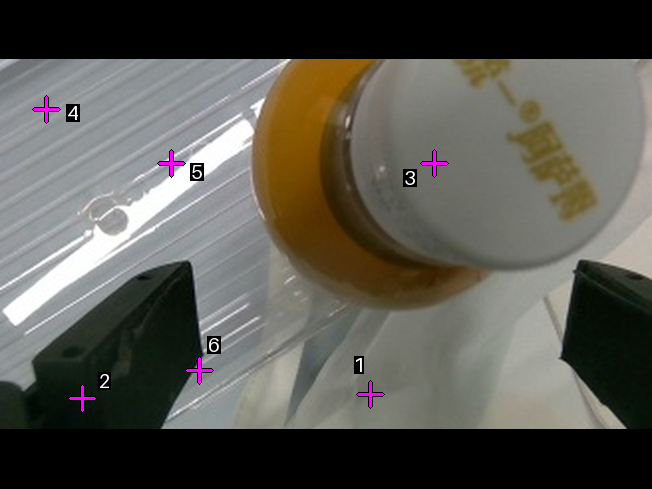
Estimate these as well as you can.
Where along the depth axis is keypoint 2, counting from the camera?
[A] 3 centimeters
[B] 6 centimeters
B
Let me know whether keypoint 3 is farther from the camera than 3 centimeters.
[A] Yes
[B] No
A
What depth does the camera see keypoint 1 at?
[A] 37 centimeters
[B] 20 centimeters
B
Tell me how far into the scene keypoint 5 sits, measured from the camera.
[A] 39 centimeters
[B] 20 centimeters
B
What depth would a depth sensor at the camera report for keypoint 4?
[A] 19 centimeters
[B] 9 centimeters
A
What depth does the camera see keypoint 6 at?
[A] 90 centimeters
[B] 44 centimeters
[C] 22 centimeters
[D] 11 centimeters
C
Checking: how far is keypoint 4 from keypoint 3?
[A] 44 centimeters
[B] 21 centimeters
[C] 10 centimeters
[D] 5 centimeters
B
